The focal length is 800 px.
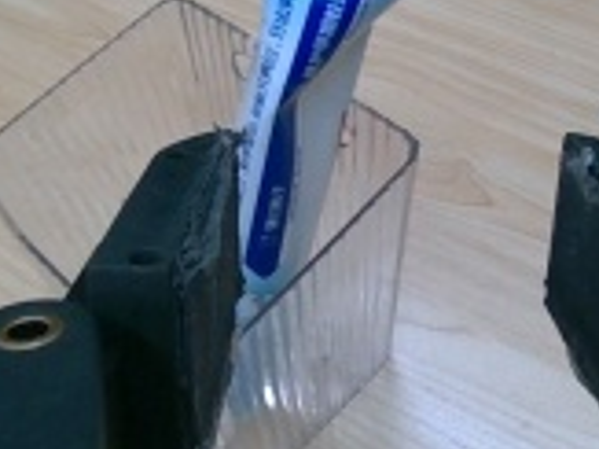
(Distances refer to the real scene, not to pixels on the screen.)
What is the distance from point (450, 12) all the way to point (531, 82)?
6.7 centimetres

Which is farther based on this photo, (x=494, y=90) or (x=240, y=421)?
(x=494, y=90)

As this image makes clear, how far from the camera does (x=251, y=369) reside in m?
0.21

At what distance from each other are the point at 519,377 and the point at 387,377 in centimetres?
4.9

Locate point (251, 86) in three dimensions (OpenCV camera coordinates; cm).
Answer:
(-1.1, -3.3, 19.2)

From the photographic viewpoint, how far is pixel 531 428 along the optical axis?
0.29m

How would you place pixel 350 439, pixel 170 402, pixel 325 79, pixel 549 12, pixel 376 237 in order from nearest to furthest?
pixel 170 402
pixel 325 79
pixel 376 237
pixel 350 439
pixel 549 12

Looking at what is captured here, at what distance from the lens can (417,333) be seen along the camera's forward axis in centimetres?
31.4

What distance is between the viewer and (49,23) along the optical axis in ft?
1.47

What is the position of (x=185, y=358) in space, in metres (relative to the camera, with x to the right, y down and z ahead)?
(-0.010, 0.012, 0.076)

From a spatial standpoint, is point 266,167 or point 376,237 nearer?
point 266,167

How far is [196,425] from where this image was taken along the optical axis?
8.0 centimetres

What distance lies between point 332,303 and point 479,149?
16.7cm

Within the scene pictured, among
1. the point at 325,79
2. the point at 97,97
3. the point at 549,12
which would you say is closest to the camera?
the point at 325,79

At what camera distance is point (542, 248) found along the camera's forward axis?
1.086 feet

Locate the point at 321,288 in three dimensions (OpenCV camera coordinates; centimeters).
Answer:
(0.6, 1.7, 21.5)

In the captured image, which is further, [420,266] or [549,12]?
[549,12]

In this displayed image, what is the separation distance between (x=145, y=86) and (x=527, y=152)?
181 mm

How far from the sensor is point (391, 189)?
21.1 centimetres

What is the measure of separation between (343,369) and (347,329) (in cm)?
2.4

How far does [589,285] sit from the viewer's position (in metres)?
0.09

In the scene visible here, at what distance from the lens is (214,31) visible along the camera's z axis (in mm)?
263
